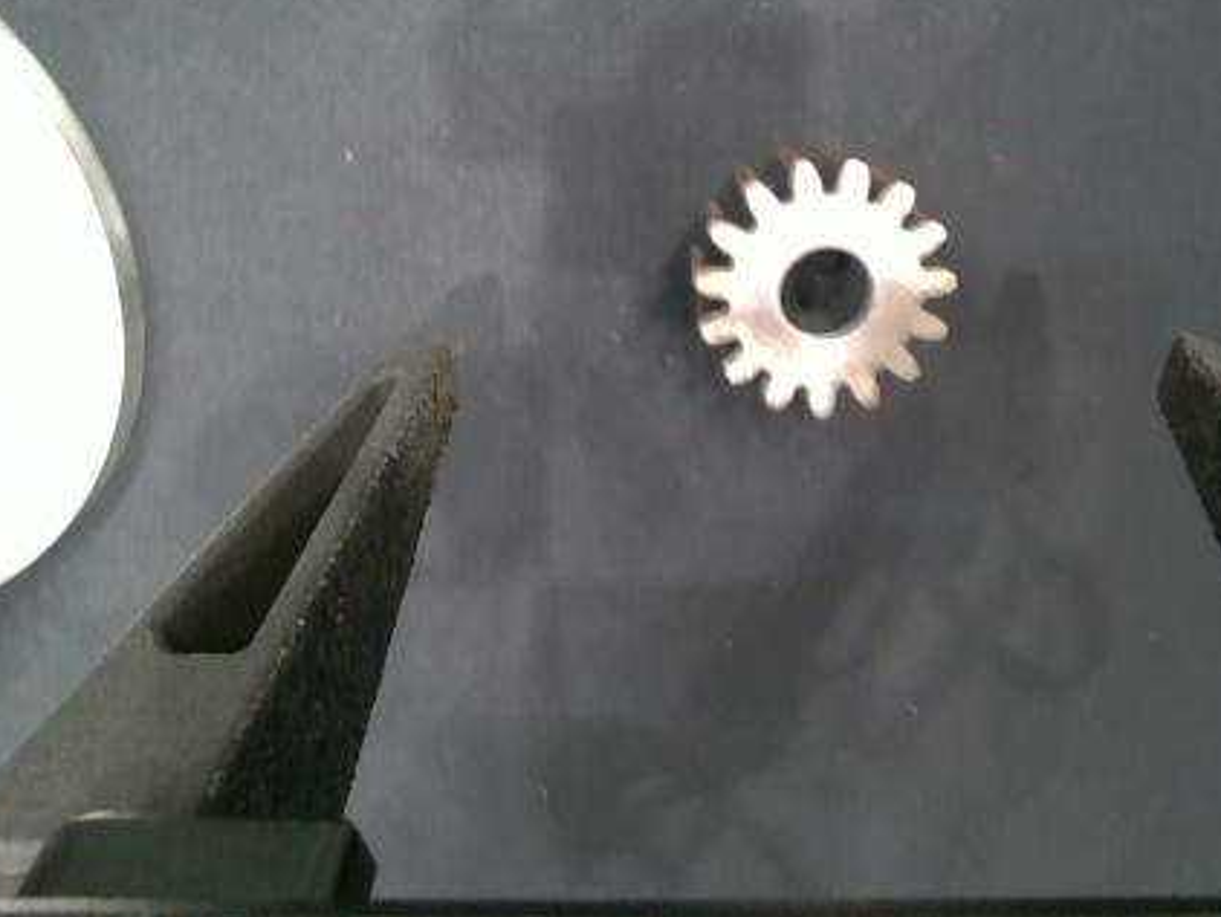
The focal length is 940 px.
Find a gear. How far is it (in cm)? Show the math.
Pixel: (834, 232)
Edges: (803, 388), (848, 161)
Size in the image = sqrt((848 - 803)**2 + (388 - 161)**2) = 231 px
True size ~ 3.7 cm
Depth = focal length * true size / size in the image = 940 * 3.7 / 231 = 15.1 cm
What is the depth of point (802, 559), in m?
0.198
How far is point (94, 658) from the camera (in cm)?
19.8
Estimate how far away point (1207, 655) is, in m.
0.213
